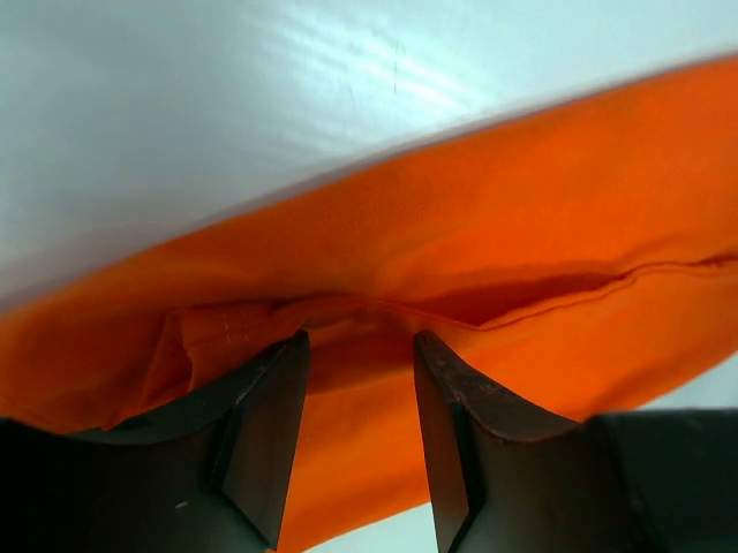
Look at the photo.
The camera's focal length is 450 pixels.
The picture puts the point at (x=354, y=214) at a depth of 131 mm.
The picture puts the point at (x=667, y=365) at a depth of 246 mm.
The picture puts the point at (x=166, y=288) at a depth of 116 mm.
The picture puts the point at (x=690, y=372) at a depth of 258 mm.
